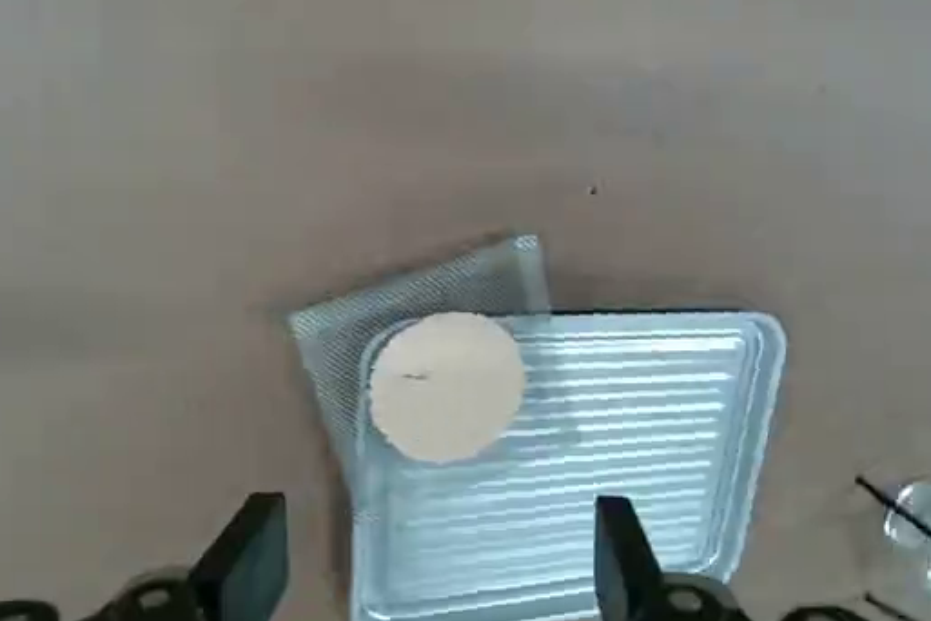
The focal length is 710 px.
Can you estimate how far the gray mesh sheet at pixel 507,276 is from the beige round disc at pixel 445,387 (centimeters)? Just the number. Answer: 6.6
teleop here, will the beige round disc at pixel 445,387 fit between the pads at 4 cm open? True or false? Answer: False.
